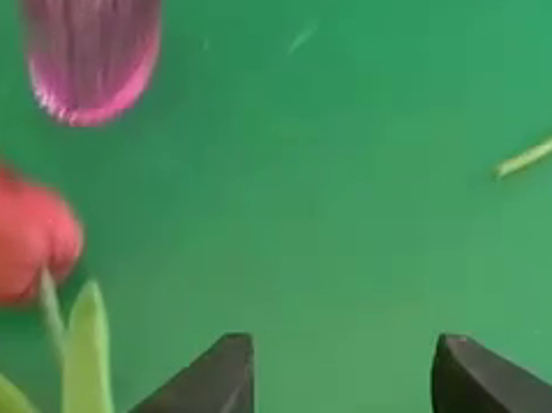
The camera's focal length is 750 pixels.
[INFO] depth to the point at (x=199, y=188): 10.5 inches.
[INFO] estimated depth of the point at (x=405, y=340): 10.0 inches.
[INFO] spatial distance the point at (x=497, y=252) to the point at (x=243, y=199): 3.7 inches.
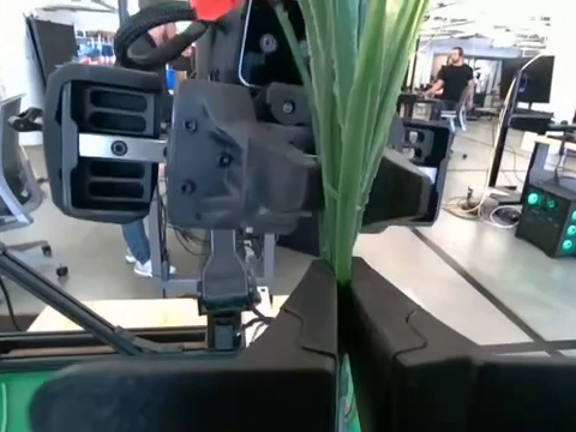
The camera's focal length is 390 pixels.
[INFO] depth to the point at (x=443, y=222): 139.1 inches.
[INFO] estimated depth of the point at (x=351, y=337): 3.4 inches.
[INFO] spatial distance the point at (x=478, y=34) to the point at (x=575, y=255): 106.3 inches.
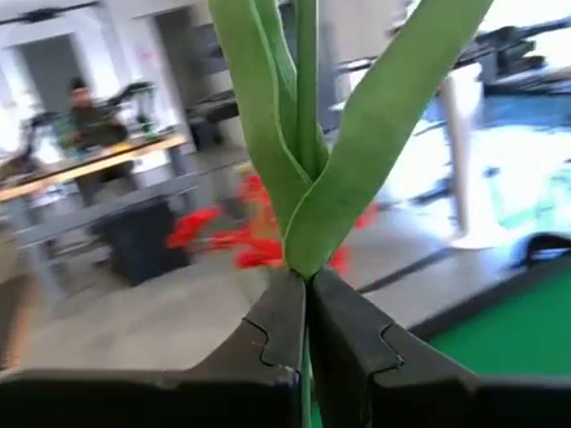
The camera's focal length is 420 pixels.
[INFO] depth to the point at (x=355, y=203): 4.0 inches.
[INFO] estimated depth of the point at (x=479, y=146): 95.6 inches.
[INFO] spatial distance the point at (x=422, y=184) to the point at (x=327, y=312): 147.4 inches.
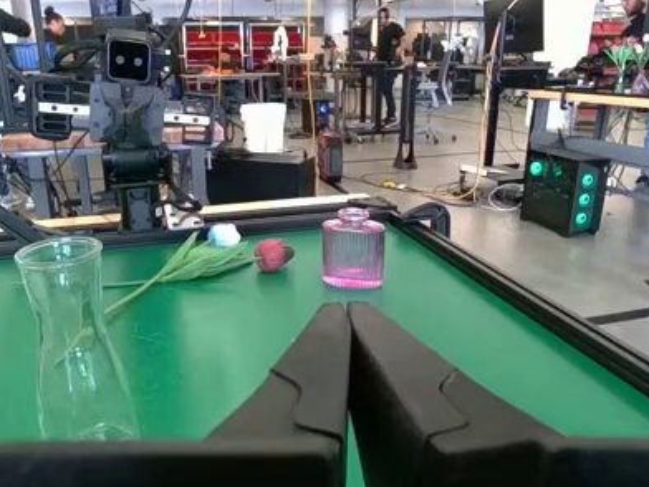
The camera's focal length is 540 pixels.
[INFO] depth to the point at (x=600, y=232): 133.5 inches.
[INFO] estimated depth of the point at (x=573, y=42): 152.7 inches.
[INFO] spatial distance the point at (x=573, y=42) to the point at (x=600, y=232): 56.3 inches.
